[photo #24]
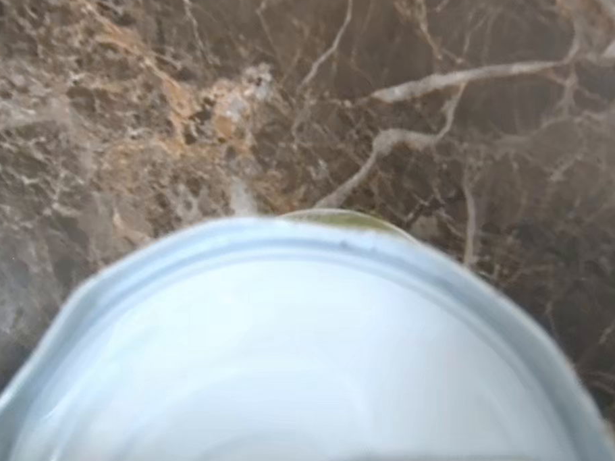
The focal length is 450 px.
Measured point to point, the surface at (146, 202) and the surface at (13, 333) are 46 millimeters apart.
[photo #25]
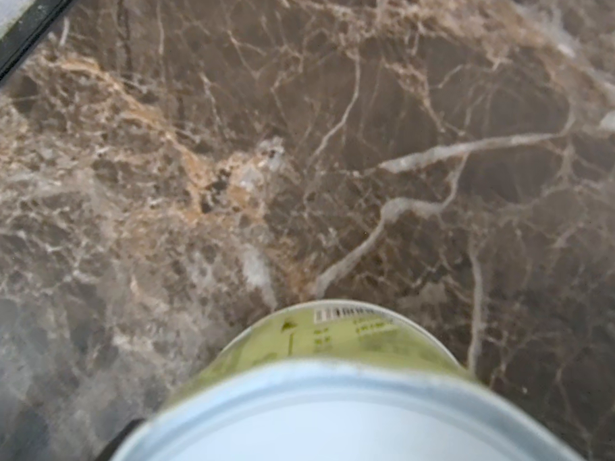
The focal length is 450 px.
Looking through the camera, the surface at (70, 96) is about 125 millimeters away.
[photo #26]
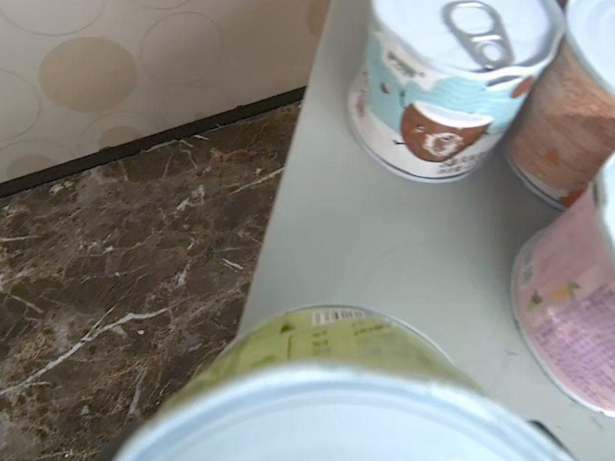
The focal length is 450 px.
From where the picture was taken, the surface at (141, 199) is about 586 millimeters away.
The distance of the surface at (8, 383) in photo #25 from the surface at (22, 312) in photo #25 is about 17 millimeters.
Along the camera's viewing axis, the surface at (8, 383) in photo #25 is 123 millimeters out.
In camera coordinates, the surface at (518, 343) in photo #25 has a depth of 108 millimeters.
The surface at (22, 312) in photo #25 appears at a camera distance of 124 millimeters.
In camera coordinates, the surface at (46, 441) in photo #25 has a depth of 121 millimeters.
